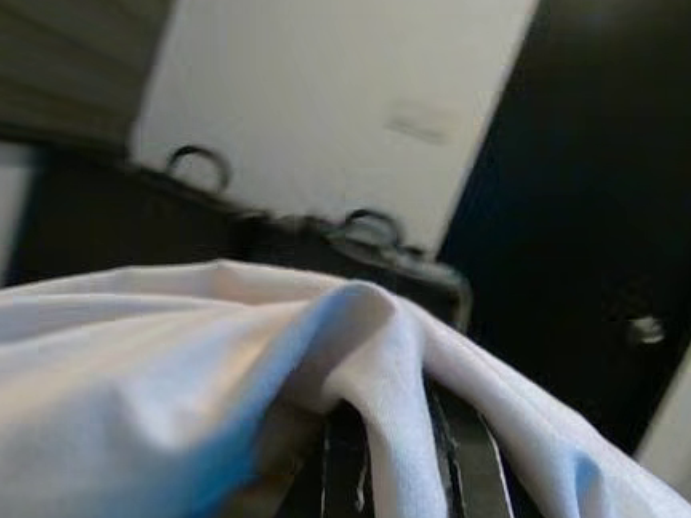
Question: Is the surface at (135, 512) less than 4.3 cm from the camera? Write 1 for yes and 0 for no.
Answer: 0

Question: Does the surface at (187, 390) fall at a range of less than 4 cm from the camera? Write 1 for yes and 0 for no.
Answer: 0

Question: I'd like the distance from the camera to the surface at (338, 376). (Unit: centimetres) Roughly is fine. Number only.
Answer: 8

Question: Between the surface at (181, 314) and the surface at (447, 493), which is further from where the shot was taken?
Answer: surface at (181, 314)

